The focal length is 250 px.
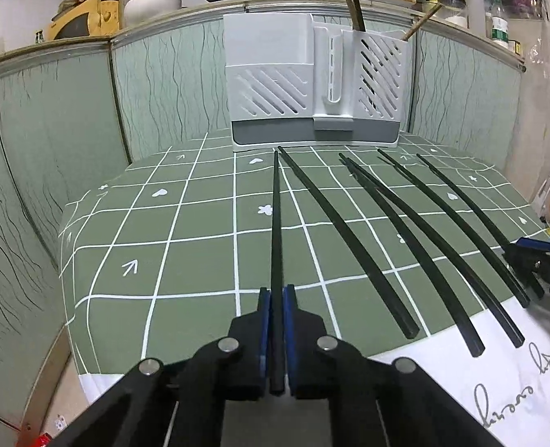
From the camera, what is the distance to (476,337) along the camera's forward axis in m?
0.094

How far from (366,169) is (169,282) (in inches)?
8.78

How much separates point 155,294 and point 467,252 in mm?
217

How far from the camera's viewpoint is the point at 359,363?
64mm

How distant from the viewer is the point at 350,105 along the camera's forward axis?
11.57 inches

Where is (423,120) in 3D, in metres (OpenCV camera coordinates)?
(0.415, -0.293, 0.578)

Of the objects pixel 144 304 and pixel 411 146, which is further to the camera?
pixel 411 146

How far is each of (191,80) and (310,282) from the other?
2.264ft

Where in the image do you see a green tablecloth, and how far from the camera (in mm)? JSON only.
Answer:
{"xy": [192, 226], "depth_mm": 180}

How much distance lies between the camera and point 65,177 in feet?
1.594

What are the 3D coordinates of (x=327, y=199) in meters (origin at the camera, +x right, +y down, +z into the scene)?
(0.043, -0.020, 0.204)

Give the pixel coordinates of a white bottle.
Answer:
[475,3]

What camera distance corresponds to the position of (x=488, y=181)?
0.842 ft

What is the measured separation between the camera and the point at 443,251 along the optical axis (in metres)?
0.151

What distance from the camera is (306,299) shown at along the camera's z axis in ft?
0.421

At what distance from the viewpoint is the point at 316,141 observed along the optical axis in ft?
1.033

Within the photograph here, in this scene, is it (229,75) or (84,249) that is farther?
(229,75)

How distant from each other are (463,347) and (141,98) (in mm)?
874

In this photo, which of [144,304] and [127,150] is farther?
[127,150]
